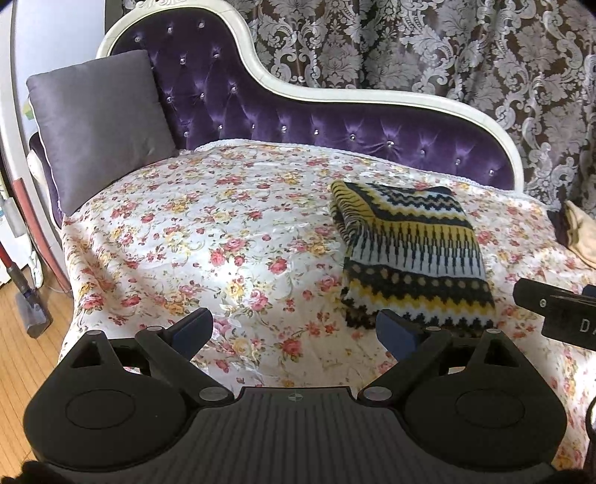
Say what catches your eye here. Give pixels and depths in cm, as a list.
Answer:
- grey cushion [97,123]: 45.3 cm
- floral cover [209,238]: 38.5 cm

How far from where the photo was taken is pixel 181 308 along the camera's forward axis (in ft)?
0.913

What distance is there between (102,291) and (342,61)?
2.341 ft

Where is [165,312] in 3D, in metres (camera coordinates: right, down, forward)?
(-0.130, 0.064, 0.254)

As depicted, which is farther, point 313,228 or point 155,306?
point 313,228

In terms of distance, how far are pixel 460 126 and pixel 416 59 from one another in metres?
0.196

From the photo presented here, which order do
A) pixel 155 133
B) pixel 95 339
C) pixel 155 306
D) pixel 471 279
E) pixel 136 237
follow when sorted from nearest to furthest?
pixel 95 339, pixel 155 306, pixel 471 279, pixel 136 237, pixel 155 133

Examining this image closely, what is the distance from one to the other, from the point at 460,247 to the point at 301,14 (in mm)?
696

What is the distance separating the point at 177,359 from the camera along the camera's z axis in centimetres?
7.4

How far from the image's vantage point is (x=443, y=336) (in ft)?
0.282

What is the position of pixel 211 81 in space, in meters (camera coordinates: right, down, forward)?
(-0.236, -0.479, 0.663)

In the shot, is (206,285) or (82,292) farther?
(206,285)

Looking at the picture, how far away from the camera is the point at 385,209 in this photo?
0.368m

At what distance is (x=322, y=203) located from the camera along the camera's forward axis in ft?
1.520

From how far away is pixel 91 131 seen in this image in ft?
1.458

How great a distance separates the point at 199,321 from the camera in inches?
4.77

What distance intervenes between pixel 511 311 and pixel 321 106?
0.629 metres

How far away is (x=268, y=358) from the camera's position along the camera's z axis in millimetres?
268
